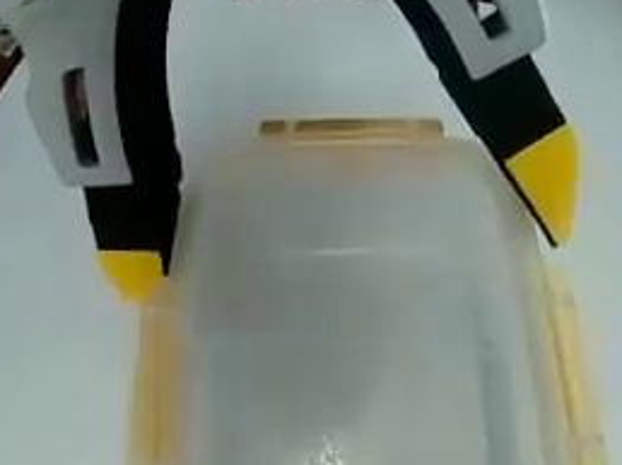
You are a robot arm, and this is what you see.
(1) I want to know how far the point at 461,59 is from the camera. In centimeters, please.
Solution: Close to 10.6 centimeters.
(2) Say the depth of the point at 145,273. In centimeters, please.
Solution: Around 15.4 centimeters.
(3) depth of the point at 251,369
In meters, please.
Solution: I'd say 0.175 meters.
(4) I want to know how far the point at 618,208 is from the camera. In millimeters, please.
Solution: Roughly 243 millimeters from the viewpoint.
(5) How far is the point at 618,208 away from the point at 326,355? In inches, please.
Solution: approx 7.3 inches
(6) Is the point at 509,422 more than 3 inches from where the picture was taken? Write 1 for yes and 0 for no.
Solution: 1
